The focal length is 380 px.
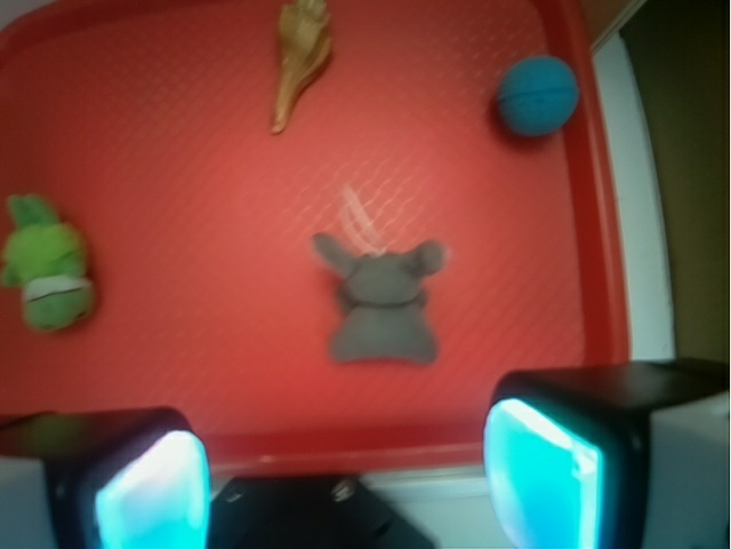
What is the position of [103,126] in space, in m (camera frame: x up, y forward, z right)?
(0.096, 0.224, -0.152)

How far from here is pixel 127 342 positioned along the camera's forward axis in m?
0.215

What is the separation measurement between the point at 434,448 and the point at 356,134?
0.180m

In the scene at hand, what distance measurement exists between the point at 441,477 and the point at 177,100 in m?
0.273

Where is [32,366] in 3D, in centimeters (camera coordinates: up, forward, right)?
(-5.2, 21.3, -19.0)

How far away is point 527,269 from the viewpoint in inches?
8.46

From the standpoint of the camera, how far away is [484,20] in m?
0.224

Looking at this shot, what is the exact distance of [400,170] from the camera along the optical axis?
221 millimetres

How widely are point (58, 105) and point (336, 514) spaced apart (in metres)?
0.295

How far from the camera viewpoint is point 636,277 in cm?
21.9

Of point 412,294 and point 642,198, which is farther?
point 642,198

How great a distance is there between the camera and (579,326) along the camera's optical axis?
21.1 centimetres

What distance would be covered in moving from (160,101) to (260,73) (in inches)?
2.54

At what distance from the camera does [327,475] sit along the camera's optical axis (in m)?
0.193

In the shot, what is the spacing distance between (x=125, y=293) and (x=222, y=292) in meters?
0.059

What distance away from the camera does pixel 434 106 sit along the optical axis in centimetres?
22.2

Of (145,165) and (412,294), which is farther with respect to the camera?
(145,165)

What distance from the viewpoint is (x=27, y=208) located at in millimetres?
194

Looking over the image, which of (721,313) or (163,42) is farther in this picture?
(163,42)

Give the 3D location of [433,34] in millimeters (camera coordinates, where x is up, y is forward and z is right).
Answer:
(151, 225, 53)

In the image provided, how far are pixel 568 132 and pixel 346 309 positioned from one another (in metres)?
0.165
